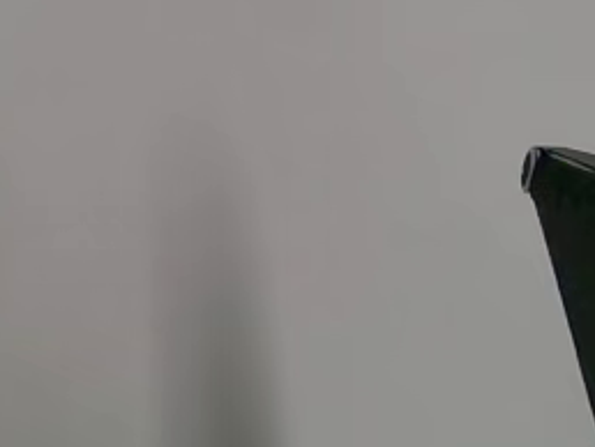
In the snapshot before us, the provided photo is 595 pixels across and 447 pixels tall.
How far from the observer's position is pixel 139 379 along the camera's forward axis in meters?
0.152

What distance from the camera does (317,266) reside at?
176mm

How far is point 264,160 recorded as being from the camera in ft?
0.610

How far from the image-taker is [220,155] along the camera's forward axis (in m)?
0.183

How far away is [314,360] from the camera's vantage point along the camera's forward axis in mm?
165

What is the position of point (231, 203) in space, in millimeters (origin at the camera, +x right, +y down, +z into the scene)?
(-13, -4, 178)

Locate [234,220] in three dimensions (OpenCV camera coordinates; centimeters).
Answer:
(-1.2, -0.1, 17.6)

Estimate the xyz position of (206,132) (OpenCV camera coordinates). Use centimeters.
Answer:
(-1.9, -1.9, 18.5)

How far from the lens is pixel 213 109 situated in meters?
0.189

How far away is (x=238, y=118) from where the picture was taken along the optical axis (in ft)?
0.621

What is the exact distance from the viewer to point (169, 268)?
165mm

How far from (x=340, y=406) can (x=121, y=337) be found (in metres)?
0.039

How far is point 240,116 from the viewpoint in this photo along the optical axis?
19.0 cm
